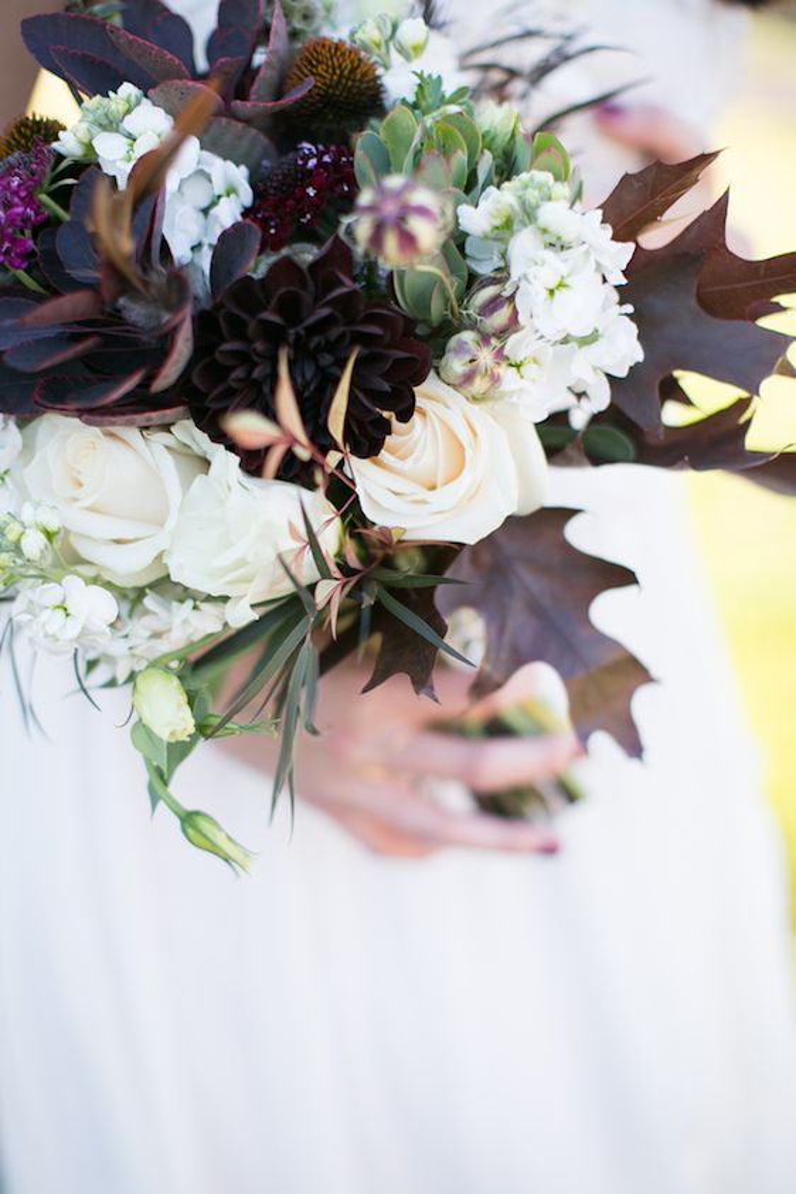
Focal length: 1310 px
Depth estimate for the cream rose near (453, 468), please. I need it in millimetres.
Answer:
506 mm
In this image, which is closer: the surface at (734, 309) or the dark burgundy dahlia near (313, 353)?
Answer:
the dark burgundy dahlia near (313, 353)
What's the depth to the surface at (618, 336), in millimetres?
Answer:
498 mm
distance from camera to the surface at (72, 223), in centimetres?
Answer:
47.8 cm
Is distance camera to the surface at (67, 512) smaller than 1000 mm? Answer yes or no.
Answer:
yes
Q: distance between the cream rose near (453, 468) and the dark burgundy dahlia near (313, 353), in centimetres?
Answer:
7.3 cm
